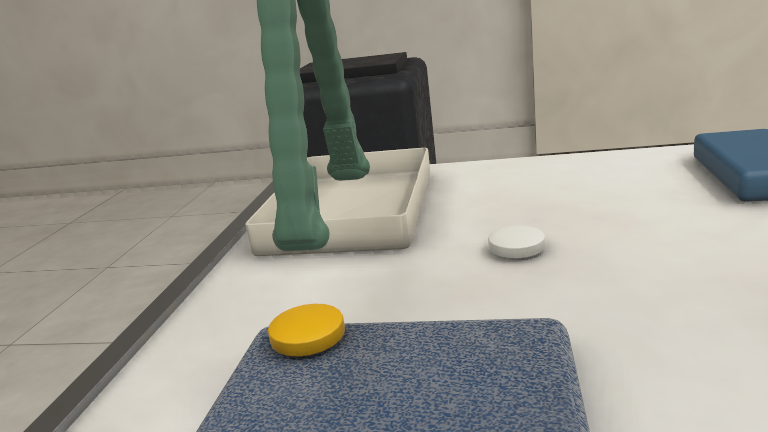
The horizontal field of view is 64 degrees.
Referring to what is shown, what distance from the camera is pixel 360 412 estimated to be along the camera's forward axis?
1.229 feet

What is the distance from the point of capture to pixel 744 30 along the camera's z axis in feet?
9.574

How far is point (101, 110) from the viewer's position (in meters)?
3.744

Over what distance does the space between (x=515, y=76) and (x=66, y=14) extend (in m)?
2.570

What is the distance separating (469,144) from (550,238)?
2840 mm

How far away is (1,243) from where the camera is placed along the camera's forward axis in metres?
3.185

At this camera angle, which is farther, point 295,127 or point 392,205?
point 392,205

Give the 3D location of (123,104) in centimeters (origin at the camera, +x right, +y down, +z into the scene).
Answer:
(-156.1, -66.8, 370.7)

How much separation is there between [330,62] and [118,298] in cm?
230.0

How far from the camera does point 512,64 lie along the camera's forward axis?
10.740 ft

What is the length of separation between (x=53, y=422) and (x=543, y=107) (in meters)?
3.036

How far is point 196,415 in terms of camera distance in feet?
1.435

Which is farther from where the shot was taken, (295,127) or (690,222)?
(690,222)

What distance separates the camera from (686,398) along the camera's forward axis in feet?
1.283

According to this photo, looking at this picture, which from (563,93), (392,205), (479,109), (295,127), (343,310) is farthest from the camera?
(479,109)

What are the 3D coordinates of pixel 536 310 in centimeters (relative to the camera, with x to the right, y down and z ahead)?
(12.6, 7.8, 51.1)

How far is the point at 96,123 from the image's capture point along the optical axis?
3782mm

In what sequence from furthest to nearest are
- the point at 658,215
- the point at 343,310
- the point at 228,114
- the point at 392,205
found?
the point at 228,114
the point at 392,205
the point at 658,215
the point at 343,310

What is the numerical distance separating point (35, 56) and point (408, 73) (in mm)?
2861

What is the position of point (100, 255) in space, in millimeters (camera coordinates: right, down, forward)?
(-1305, 182, 2848)

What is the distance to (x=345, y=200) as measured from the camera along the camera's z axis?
821 millimetres

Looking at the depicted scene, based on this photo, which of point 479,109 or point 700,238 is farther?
point 479,109

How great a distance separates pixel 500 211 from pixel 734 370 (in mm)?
345
